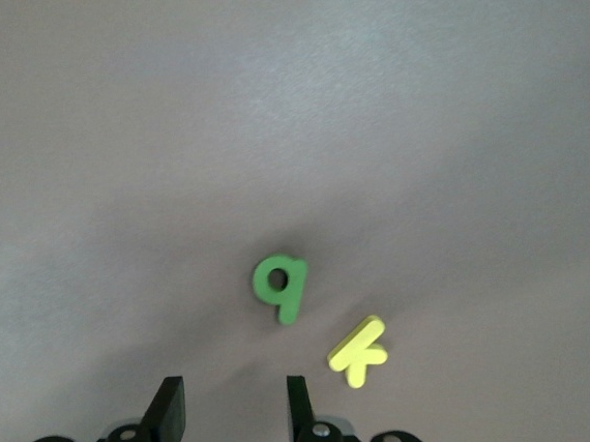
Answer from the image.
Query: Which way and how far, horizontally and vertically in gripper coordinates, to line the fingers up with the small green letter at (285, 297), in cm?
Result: Go 2.3cm right and 3.3cm up.
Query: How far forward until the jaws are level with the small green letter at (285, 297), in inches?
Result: Looks like 1.3in.
